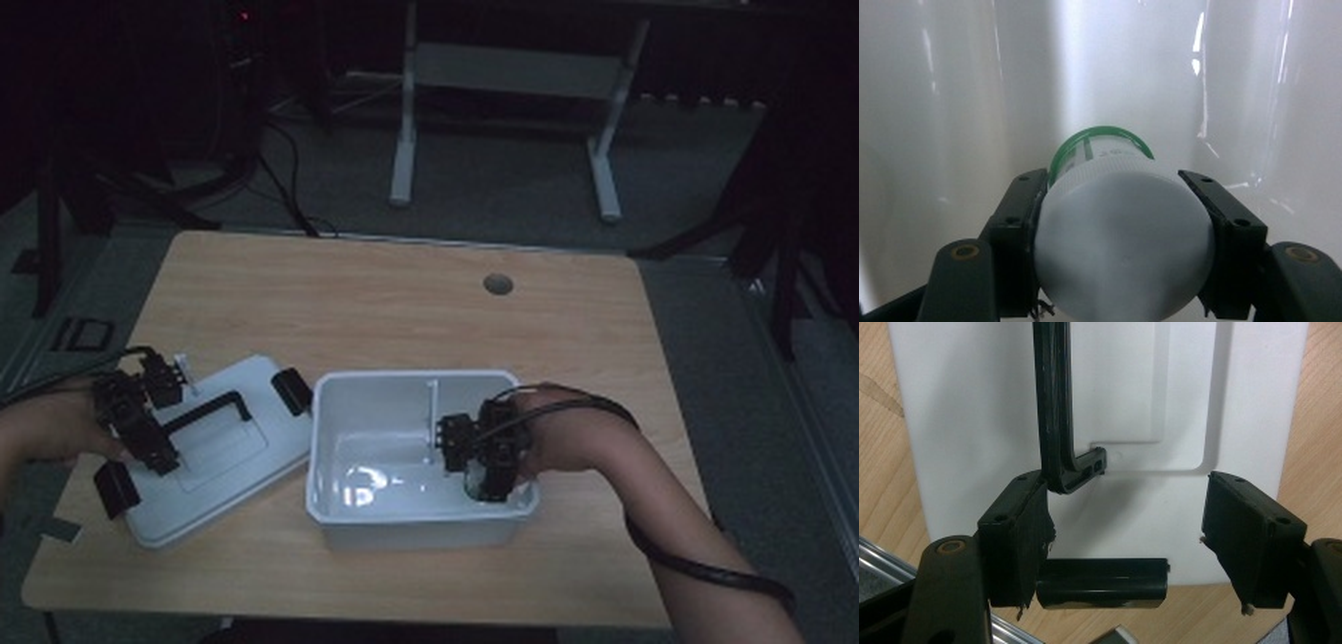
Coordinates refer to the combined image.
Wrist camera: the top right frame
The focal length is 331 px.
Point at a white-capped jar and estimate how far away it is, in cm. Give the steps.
Pixel: (1122, 251)
Edges: (1039, 211), (1214, 250)
Apparent span = √((1214 - 1039)² + (250 - 211)²) = 179 px
True span ≈ 4.1 cm
Depth = focal length × true span / apparent span = 331 × 4.1 / 179 = 7.6 cm
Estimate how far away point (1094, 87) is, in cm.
17.6
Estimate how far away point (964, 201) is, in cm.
19.5
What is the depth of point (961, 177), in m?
0.190
